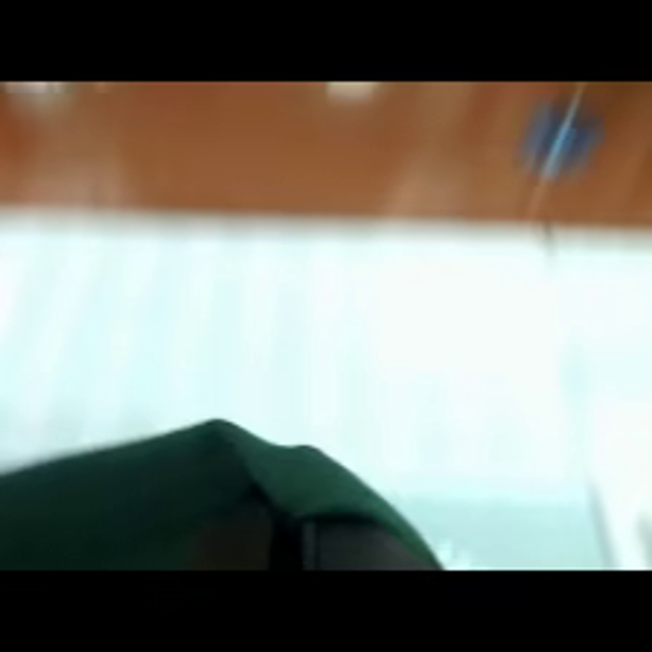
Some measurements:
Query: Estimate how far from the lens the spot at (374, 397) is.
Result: That's 71.8 cm.
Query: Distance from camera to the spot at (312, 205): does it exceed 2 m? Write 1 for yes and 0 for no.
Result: 0
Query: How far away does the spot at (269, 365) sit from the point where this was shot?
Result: That's 74.4 cm.
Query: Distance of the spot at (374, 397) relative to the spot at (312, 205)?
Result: approx 28.0 cm
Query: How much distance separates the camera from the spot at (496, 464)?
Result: Estimated at 67.1 cm.
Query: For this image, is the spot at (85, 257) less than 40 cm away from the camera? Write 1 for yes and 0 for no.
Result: 0
